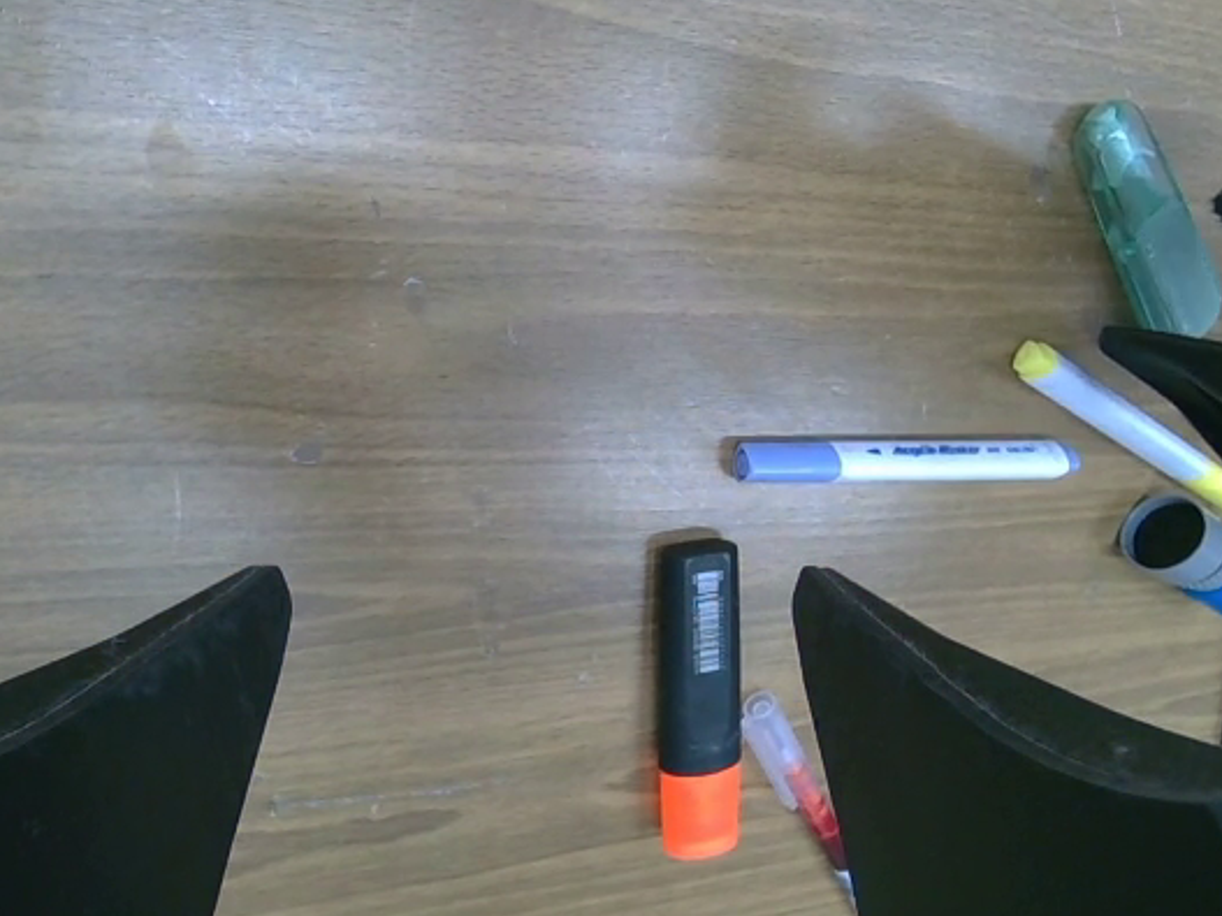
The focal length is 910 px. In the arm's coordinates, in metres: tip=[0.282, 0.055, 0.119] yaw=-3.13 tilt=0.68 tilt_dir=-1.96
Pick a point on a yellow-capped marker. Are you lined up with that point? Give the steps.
Yellow-capped marker: at (1051, 374)
Spot straight below the gripper: (438, 448)
Error right in the picture ~ 0.194 m
Error up in the picture ~ 0.012 m
Picture right, in the arm's axes = (cos(yaw), sin(yaw)) = (cos(-3.13), sin(-3.13)) = (-1.000, -0.012)
Picture up, in the arm's axes = (-sin(yaw), cos(yaw)) = (0.012, -1.000)
Move = error right * picture right + error up * picture up = 0.194 * (-1.000, -0.012) + 0.012 * (0.012, -1.000) = (-0.194, -0.014) m
Goal = tip + move = (0.282, 0.055) + (-0.194, -0.014) = (0.088, 0.041) m
Length of the move = sqrt((-0.194)**2 + (-0.014)**2) = 0.195 m
Lined up (within 0.02 m)? 0.195 >= 0.02, so no
